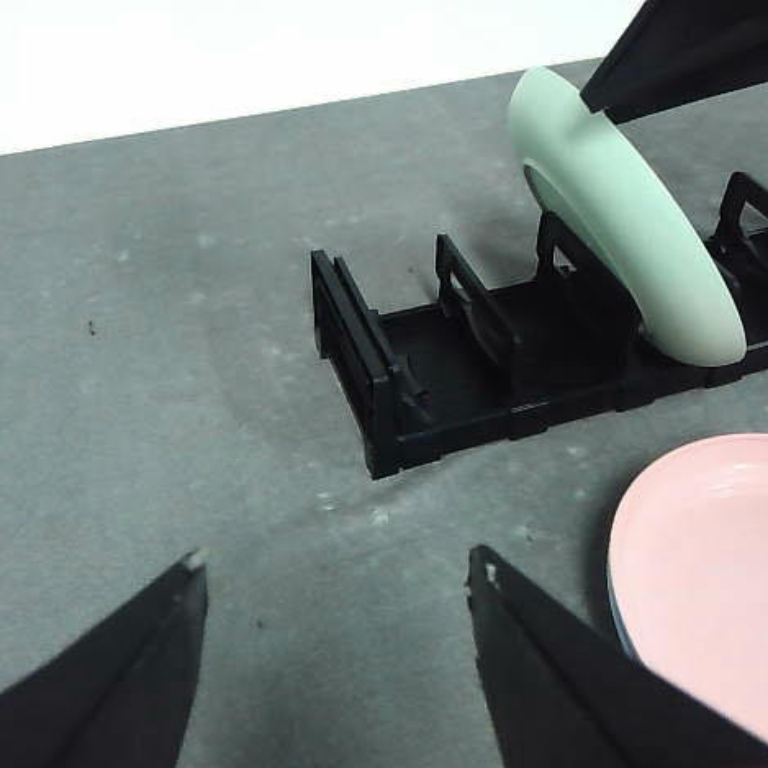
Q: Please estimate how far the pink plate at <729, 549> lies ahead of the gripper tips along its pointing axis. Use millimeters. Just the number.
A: 218
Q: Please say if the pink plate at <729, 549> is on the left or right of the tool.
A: right
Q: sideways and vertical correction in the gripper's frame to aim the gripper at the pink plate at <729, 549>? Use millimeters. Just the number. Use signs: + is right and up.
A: 193, -133
